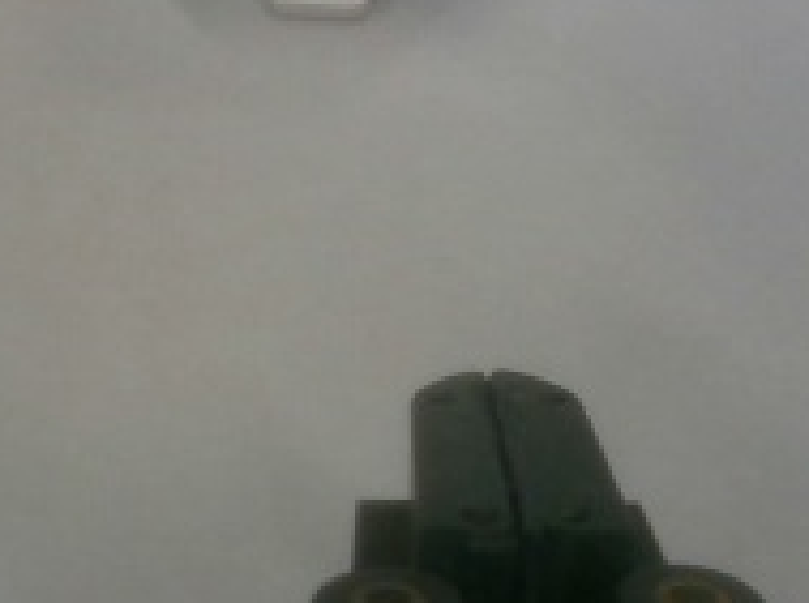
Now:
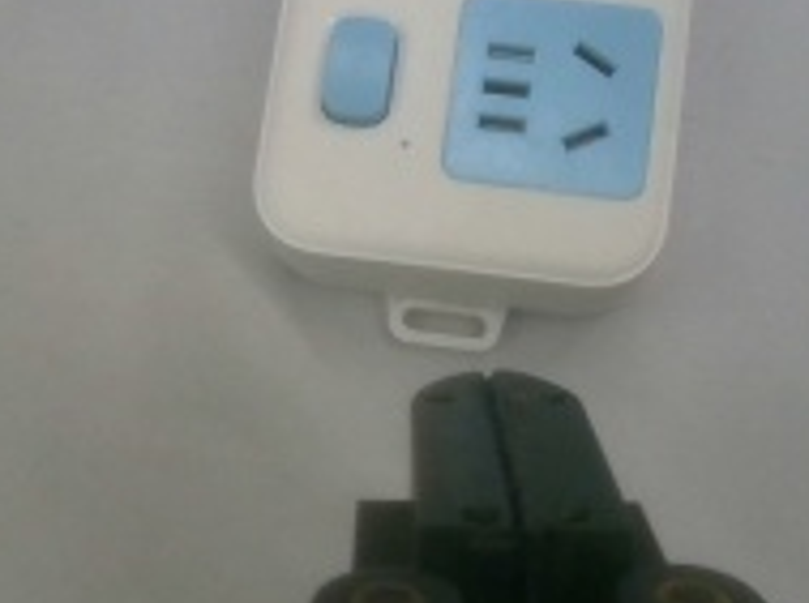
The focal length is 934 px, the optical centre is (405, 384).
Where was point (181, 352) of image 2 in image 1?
[73, 36]
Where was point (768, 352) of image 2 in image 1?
[634, 6]
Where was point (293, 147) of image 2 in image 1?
out of view
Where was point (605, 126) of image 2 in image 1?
out of view
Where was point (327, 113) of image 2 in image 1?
out of view
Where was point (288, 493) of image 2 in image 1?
[176, 154]
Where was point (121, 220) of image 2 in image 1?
out of view
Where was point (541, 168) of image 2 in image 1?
out of view
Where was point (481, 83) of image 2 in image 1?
out of view
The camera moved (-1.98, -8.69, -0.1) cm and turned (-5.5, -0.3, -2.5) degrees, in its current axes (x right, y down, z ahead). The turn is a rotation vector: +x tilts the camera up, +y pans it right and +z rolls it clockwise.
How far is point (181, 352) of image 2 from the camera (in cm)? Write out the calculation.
Match in image 1: (73, 36)
Lens distortion: small
With the camera's turn undone = (73, 36) rotated by (5.5, 0.3, 2.5) degrees = (83, -84)
Parallax in y = -84 - 352 = -436 px
Pixels from centre = -84 - 384 = -468 px
Depth = (focal length × move down - pixels from centre × move ahead) / parallax = (934 × (-8.69) - (-468) × (-0.1)) / (-436) = (-8116.46 - 46.8) / (-436) = -8163.26 / (-436) = 18.7 cm
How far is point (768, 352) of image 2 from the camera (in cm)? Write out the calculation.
Match in image 1: (634, 6)
Lens distortion: small
With the camera's turn undone = (634, 6) rotated by (5.5, 0.3, 2.5) degrees = (669, -92)
Parallax in y = -92 - 352 = -444 px
Pixels from centre = -92 - 384 = -476 px
Depth = (focal length × move down - pixels from centre × move ahead) / parallax = (934 × (-8.69) - (-476) × (-0.1)) / (-444) = (-8116.46 - 47.6) / (-444) = -8164.06 / (-444) = 18.4 cm
